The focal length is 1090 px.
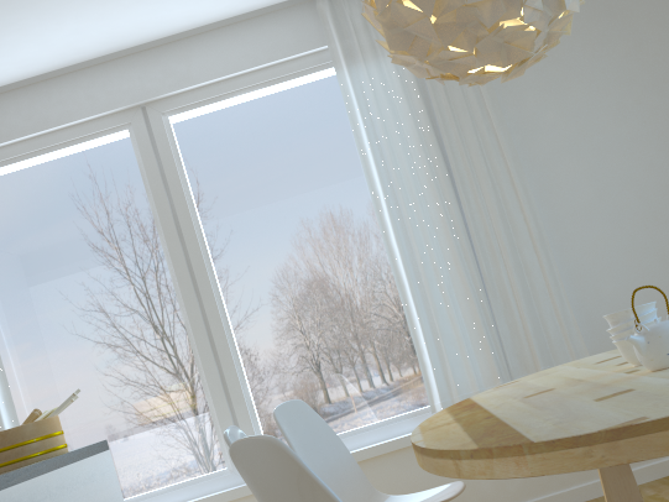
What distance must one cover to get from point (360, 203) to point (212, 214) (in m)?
0.73

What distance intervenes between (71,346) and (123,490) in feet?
2.43

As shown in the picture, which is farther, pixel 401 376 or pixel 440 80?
pixel 401 376

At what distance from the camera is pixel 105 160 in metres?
5.47

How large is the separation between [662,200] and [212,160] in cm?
221

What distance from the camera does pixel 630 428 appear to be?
190 centimetres

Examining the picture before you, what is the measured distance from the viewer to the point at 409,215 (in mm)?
5184

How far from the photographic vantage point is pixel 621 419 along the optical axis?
1.99 meters

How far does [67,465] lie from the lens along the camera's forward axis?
12.1ft

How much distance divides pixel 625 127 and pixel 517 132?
52 centimetres

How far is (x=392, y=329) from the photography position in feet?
17.5

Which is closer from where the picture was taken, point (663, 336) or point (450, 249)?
point (663, 336)

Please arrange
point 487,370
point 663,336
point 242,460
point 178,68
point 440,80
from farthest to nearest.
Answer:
point 178,68, point 487,370, point 440,80, point 663,336, point 242,460

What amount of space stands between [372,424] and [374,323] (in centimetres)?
49

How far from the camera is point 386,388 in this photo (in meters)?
5.31

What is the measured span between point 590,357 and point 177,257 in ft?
7.51

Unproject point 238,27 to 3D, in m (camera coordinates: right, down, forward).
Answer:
(-0.47, -1.09, 5.40)

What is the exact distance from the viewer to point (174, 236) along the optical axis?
5.39 meters

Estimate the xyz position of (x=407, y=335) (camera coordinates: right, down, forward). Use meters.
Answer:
(0.36, 0.41, 5.32)

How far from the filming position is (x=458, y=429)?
2.75 metres

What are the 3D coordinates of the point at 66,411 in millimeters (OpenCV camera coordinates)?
(-1304, 781, 5380)

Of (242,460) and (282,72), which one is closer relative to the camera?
(242,460)

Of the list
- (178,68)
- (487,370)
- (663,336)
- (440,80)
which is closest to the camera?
(663,336)
